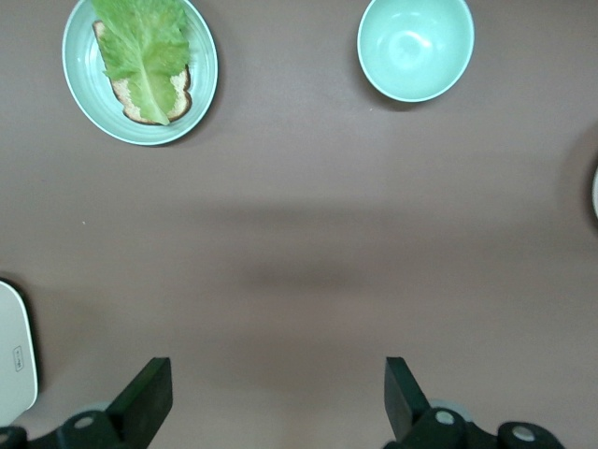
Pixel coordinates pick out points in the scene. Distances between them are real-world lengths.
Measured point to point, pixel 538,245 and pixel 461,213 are 12.5 cm apart.
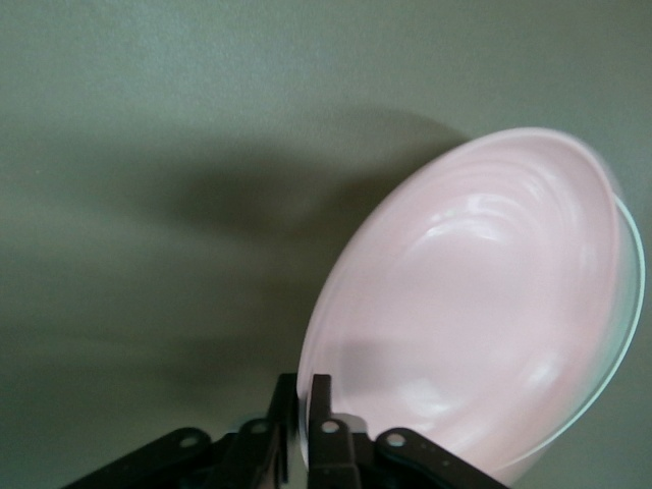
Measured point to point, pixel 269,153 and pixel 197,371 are 11.8 cm apart.
